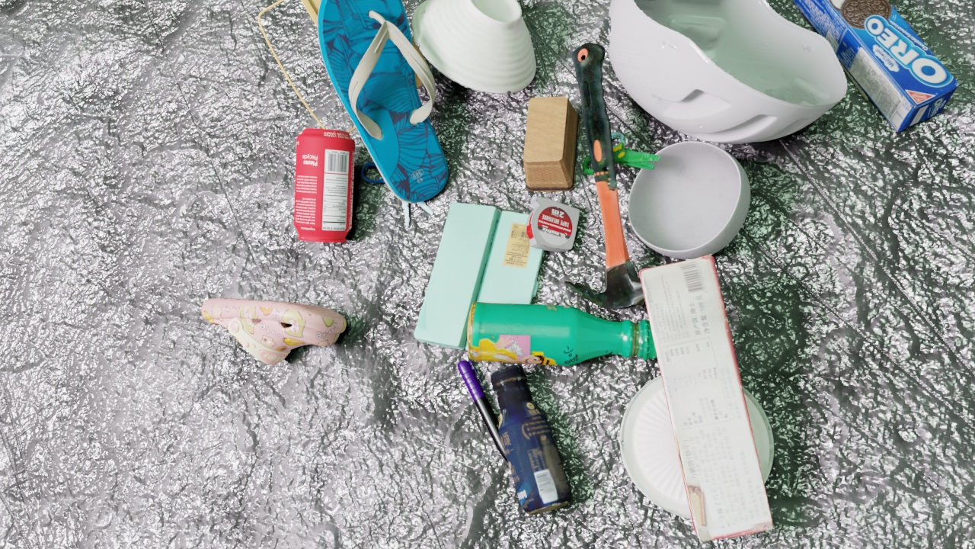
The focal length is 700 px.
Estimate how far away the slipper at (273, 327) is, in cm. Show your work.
Opposite edges: (201, 314), (346, 323)
Actual span parallel to the image plane ≈ 18.3 cm
Apparent span = √((346 - 201)² + (323 - 314)²) = 145 px
Depth = focal length · actual span / apparent span = 700 · 18.3 / 145 = 88.3 cm
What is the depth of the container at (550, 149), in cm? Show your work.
Opposite edges: (554, 97), (546, 190)
Actual span parallel to the image plane ≈ 11.8 cm
Apparent span = √((554 - 546)² + (190 - 97)²) = 93 px
Depth = focal length · actual span / apparent span = 700 · 11.8 / 93 = 88.8 cm
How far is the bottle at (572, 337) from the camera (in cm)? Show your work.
Opposite edges: (466, 331), (652, 339)
Actual span parallel to the image plane ≈ 21.0 cm
Apparent span = √((652 - 466)² + (339 - 331)²) = 186 px
Depth = focal length · actual span / apparent span = 700 · 21.0 / 186 = 79.0 cm
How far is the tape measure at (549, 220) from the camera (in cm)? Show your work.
Opposite edges: (557, 201), (544, 250)
Actual span parallel to the image plane ≈ 6.1 cm
Apparent span = √((557 - 544)² + (250 - 201)²) = 51 px
Depth = focal length · actual span / apparent span = 700 · 6.1 / 51 = 83.7 cm
